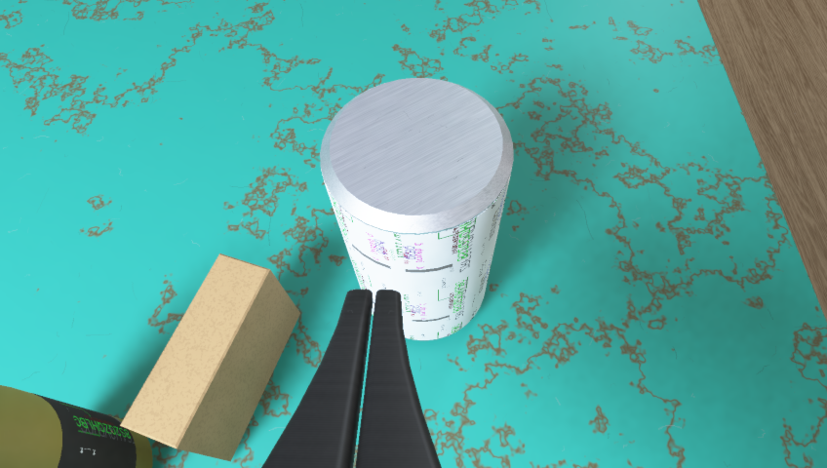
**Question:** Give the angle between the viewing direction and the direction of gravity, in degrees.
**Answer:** 29°

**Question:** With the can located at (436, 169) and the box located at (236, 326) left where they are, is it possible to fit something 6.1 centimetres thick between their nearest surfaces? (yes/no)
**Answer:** no

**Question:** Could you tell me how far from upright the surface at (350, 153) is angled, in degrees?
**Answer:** 90°

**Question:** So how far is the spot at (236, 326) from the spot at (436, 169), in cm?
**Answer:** 10.9 centimetres

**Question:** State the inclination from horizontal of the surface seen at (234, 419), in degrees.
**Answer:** 90°

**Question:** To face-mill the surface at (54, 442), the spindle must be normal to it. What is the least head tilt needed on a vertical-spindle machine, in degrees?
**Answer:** 90°

